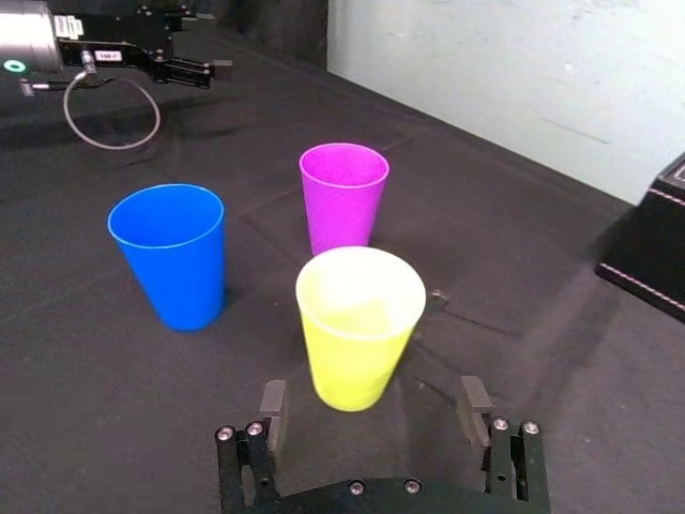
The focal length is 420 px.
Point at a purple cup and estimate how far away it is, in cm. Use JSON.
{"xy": [343, 197], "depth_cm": 28.1}
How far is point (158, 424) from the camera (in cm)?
23.1
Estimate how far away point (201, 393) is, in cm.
24.7
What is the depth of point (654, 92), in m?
0.597
